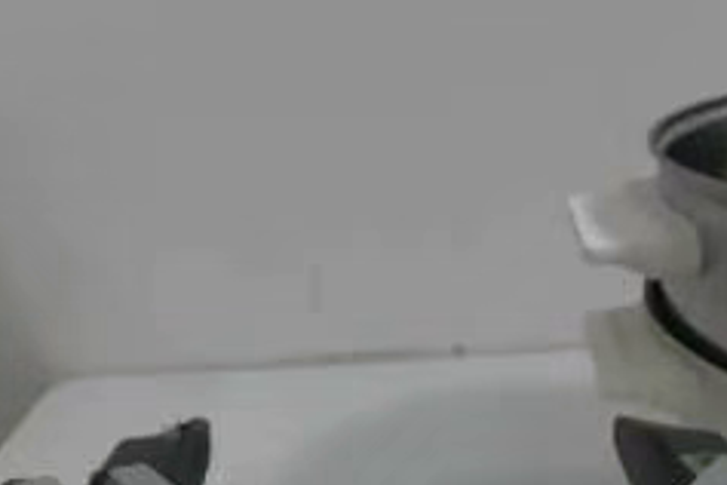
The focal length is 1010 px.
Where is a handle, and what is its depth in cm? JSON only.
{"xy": [636, 234], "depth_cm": 40.0}
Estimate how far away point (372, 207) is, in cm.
75.4
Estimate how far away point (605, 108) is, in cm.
72.5
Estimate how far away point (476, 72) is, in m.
0.72
